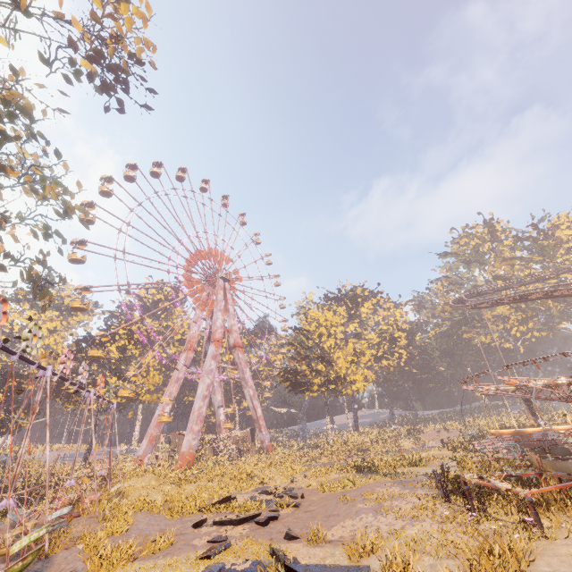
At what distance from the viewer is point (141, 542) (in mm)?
10031

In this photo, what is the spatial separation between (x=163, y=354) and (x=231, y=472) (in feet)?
163

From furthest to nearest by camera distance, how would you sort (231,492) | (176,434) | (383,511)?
1. (176,434)
2. (231,492)
3. (383,511)

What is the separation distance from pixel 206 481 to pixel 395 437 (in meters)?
32.8

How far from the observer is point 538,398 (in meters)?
11.2

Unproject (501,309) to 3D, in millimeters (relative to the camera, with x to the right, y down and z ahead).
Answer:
(41932, 4601, 55562)

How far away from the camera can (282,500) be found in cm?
1282

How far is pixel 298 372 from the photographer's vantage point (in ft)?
129

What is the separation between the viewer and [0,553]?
10039 mm

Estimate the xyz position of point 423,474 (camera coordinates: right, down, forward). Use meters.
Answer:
(7.22, 9.90, 15.05)

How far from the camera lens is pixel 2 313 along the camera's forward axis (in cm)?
880

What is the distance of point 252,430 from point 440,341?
52.1 metres

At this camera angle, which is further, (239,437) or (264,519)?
(239,437)

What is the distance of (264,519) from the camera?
35.3ft

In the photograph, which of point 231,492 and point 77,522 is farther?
point 231,492

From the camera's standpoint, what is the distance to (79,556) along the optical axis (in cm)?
855

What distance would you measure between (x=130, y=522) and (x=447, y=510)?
502 inches

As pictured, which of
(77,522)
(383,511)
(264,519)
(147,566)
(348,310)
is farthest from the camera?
(348,310)

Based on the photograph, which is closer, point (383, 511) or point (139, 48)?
point (383, 511)

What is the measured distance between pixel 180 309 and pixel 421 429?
5860cm

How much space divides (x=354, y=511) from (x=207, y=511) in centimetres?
706

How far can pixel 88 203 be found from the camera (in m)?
34.7

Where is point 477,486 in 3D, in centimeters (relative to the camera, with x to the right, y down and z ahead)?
(732, 766, 1091)
